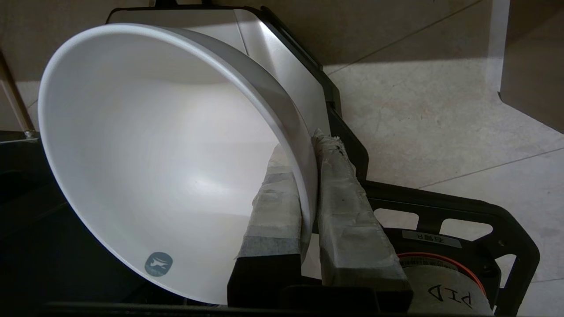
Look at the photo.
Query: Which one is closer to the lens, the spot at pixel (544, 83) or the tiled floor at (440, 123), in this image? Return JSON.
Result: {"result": "spot at pixel (544, 83)"}
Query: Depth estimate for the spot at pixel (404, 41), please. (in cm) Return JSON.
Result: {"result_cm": 57.7}
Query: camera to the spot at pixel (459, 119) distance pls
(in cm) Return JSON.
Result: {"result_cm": 61.0}
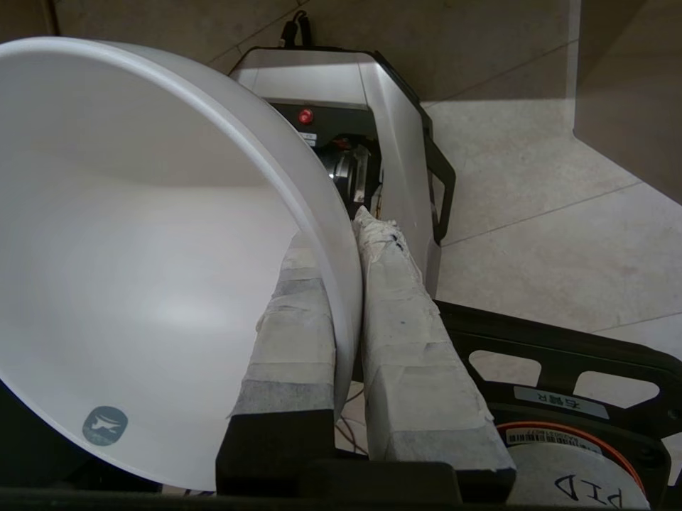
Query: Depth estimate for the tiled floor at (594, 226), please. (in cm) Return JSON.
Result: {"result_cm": 112.6}
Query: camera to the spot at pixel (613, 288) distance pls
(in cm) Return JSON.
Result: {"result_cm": 117.3}
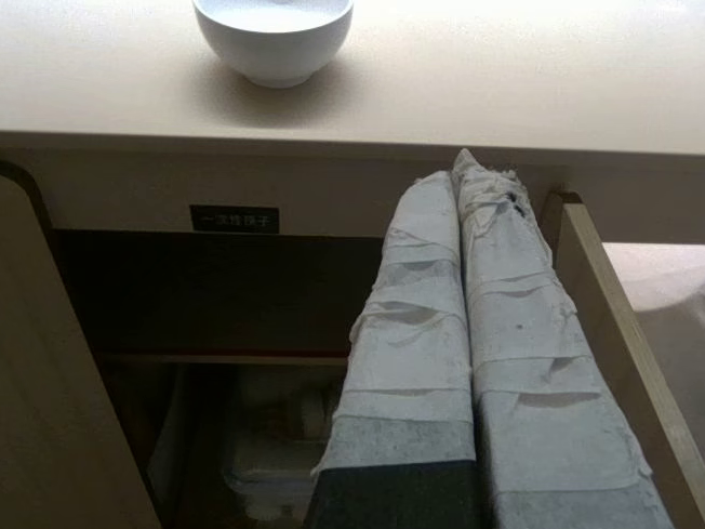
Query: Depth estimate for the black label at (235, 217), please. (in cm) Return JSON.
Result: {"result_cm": 56.1}
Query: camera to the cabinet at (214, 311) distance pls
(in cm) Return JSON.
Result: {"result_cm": 93.9}
